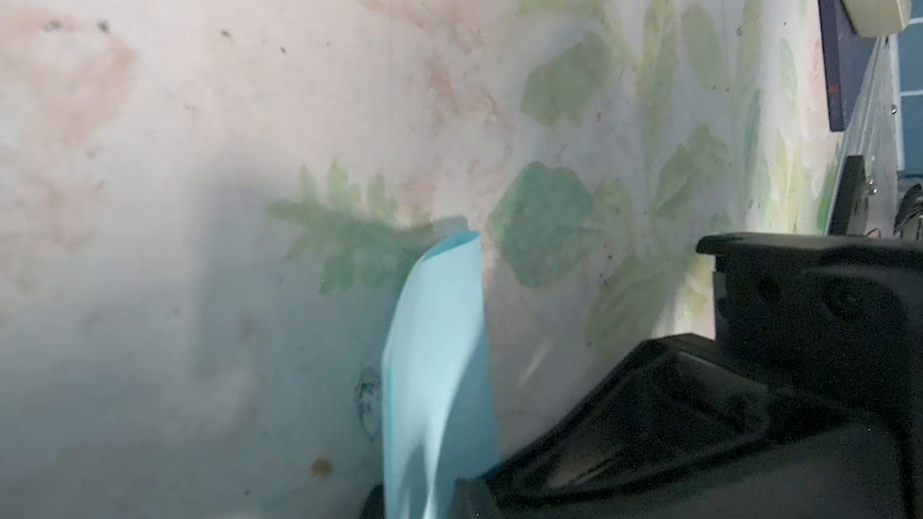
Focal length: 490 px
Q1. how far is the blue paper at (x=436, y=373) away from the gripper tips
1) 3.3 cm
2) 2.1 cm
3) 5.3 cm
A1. 2) 2.1 cm

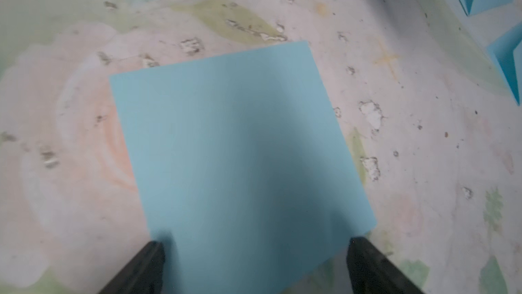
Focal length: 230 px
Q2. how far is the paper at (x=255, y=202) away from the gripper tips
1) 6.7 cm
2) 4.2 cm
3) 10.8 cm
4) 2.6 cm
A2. 4) 2.6 cm

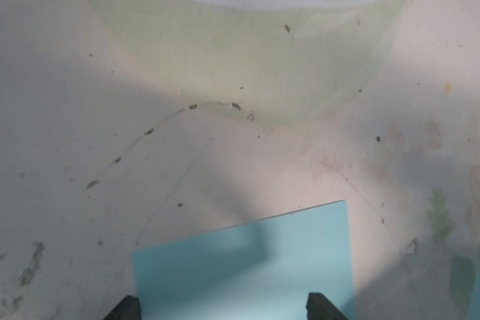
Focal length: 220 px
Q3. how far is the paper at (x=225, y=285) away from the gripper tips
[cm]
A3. 1.4 cm

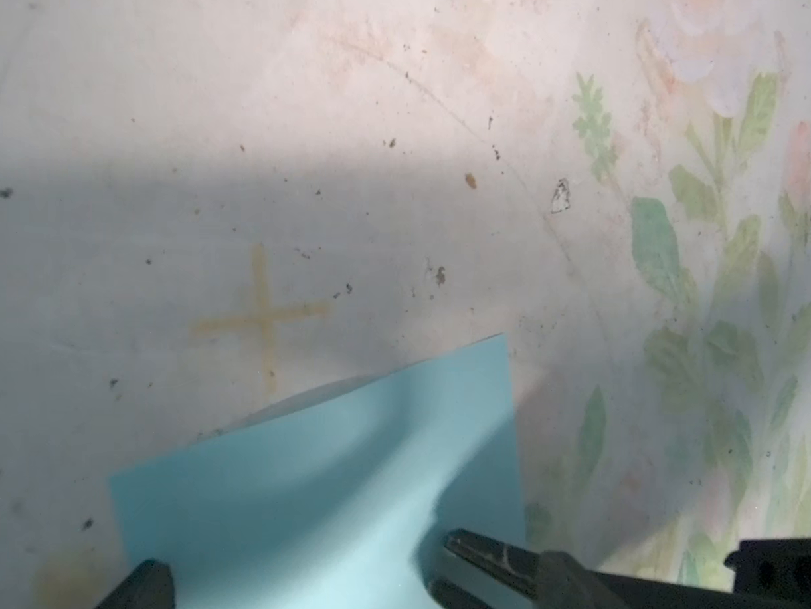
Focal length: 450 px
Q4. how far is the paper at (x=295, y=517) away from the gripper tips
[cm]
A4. 1.7 cm

